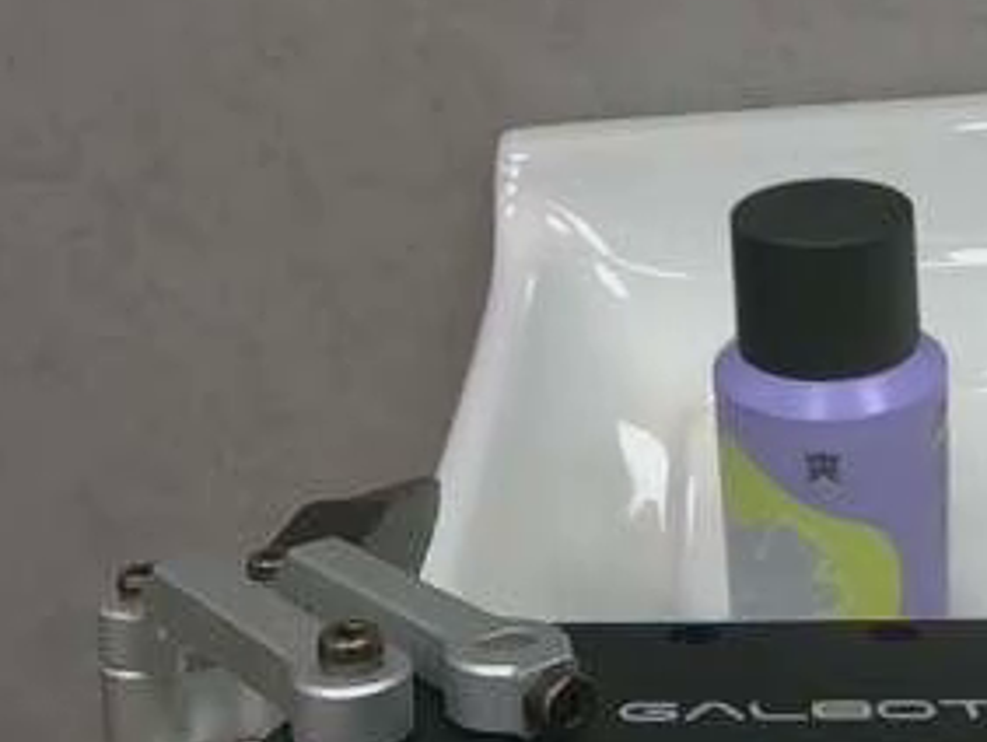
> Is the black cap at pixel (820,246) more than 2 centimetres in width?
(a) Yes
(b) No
(a) Yes
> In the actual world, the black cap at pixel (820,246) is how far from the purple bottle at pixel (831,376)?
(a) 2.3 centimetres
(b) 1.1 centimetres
(a) 2.3 centimetres
